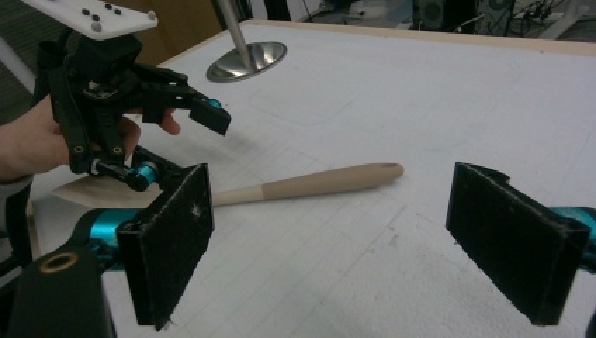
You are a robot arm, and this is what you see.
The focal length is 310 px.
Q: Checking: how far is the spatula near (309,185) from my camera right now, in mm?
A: 250 mm
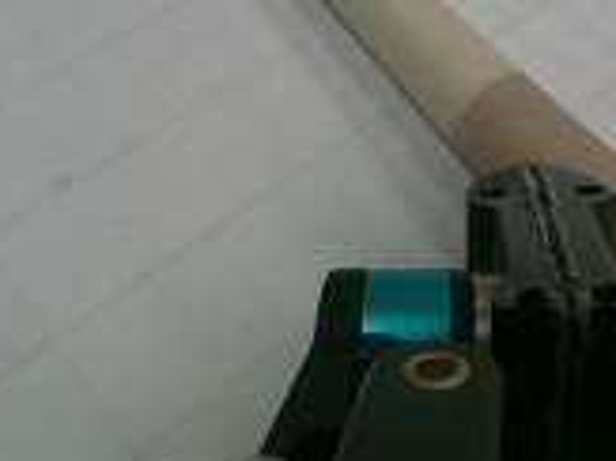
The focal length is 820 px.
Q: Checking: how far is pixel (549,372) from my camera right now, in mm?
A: 70 mm
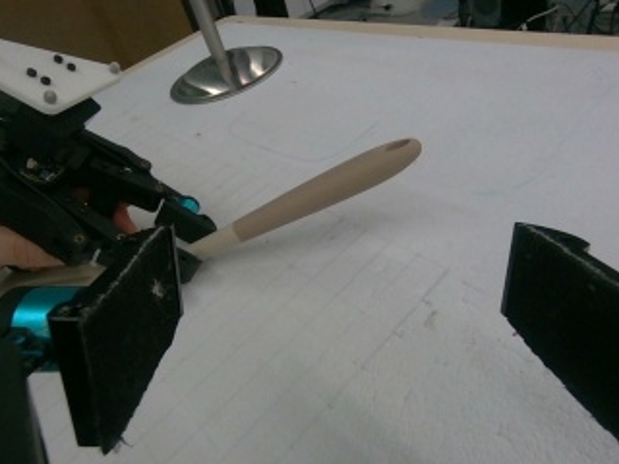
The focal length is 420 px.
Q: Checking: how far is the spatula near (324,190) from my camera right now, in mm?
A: 227 mm
